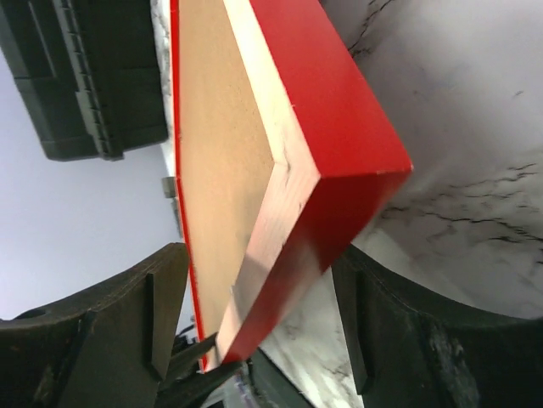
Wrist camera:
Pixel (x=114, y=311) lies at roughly 7.8 centimetres from the camera.
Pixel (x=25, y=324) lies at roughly 6.0 centimetres from the camera.
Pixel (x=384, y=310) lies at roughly 7.9 centimetres from the camera.
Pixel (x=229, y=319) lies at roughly 16.7 centimetres from the camera.
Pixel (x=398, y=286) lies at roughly 9.0 centimetres from the camera.
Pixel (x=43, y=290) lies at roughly 72.0 centimetres from the camera.
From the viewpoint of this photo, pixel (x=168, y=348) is 11.1 centimetres away.
